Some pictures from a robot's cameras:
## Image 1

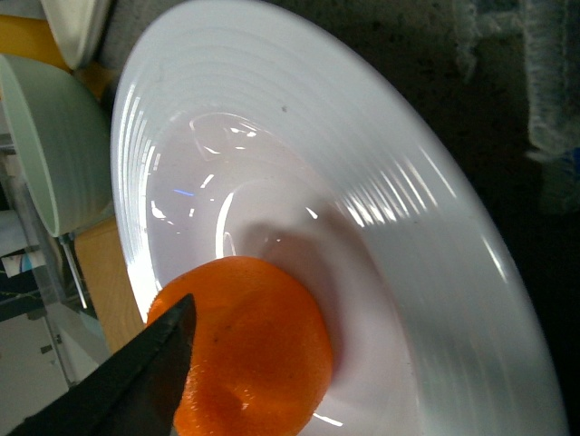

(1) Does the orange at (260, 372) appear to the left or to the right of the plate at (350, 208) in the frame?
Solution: Left.
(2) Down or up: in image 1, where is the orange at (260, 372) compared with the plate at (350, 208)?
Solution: Down.
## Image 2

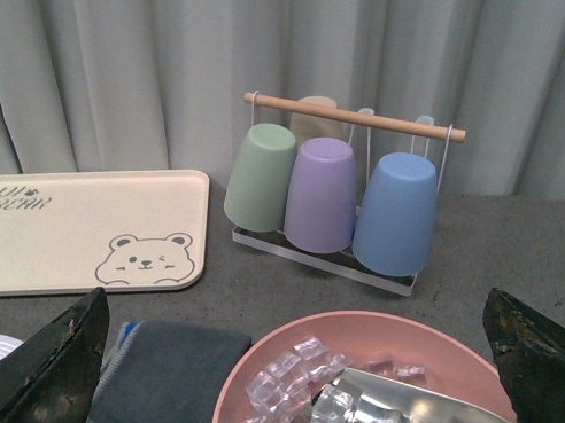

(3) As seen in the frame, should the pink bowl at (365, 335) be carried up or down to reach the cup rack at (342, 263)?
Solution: Up.
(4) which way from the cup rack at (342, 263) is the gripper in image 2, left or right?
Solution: Left.
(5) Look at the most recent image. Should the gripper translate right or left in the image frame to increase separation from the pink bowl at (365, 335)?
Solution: Left.
